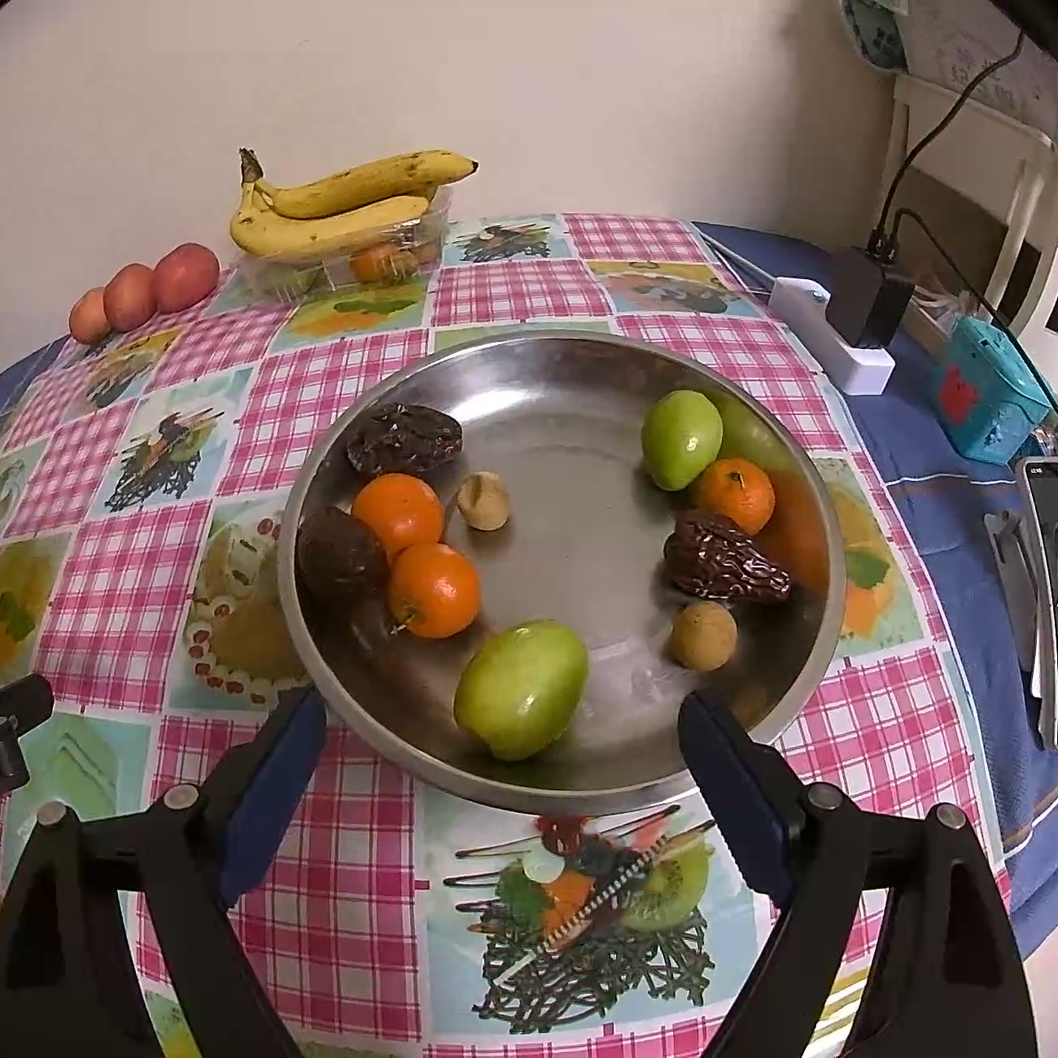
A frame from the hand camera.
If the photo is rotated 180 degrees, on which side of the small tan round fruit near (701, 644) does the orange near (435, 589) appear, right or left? Right
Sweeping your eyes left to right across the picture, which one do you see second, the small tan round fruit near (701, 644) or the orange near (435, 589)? The small tan round fruit
